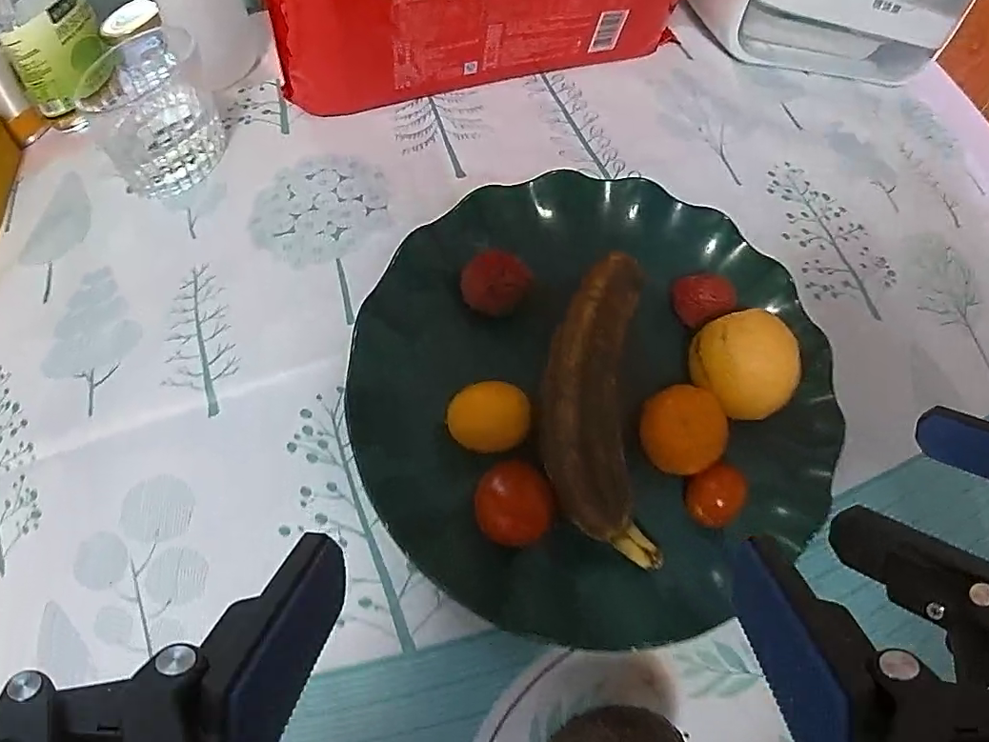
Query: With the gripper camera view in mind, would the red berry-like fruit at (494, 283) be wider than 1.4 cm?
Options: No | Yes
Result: Yes
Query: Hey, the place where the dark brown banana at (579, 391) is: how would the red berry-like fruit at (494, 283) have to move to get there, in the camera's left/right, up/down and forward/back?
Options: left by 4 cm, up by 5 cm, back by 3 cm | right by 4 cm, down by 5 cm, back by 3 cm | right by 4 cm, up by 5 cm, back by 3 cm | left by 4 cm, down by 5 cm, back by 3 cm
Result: right by 4 cm, down by 5 cm, back by 3 cm
